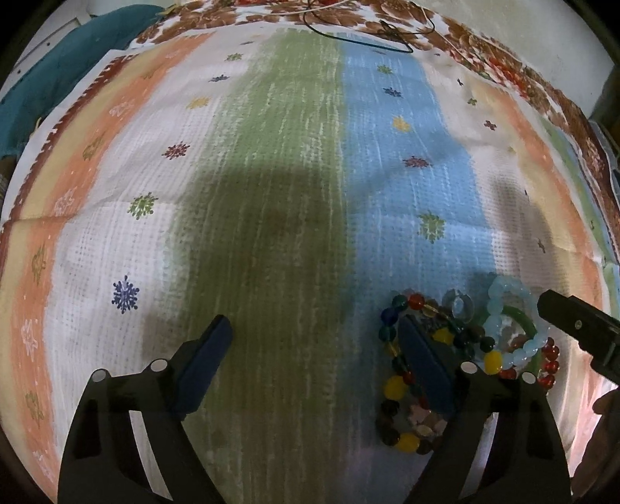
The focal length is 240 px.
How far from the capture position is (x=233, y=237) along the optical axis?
129 mm

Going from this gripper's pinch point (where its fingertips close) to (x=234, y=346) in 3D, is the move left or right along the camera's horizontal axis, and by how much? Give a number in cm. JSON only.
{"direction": "left", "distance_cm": 4.0}

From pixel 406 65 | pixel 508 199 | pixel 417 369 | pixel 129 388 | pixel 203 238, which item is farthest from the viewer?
pixel 406 65

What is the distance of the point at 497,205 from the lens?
15.8 centimetres

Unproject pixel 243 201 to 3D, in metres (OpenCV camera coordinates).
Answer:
(-0.043, -0.033, 0.138)

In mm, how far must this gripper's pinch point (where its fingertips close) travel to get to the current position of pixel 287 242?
45

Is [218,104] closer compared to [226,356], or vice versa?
[226,356]

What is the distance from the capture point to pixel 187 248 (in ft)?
0.401

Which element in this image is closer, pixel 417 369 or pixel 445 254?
pixel 417 369

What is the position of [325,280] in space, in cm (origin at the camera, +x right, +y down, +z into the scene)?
(0.6, 1.3, 12.6)

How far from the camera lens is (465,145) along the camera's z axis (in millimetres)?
182

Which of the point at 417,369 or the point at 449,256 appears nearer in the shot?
the point at 417,369

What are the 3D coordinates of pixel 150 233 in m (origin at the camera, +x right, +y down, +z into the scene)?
(-0.101, -0.014, 0.122)

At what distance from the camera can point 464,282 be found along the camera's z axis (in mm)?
132

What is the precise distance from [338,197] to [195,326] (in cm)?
11.2

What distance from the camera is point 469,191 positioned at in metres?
0.159

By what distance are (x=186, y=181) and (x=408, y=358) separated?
0.544ft

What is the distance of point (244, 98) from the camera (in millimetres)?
177

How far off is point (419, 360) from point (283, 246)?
9.0 centimetres

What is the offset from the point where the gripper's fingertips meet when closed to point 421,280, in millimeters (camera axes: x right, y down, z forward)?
(64, -21, 0)

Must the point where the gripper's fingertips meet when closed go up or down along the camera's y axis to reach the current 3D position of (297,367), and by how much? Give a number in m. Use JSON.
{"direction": "down", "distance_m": 0.020}

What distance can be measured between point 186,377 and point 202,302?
0.054m

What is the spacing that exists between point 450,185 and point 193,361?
0.643ft

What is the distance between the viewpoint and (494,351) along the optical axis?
0.331 ft

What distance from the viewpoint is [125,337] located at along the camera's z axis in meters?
0.098

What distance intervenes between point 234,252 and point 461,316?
0.141 meters

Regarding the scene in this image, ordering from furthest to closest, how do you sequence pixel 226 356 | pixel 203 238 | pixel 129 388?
1. pixel 203 238
2. pixel 226 356
3. pixel 129 388
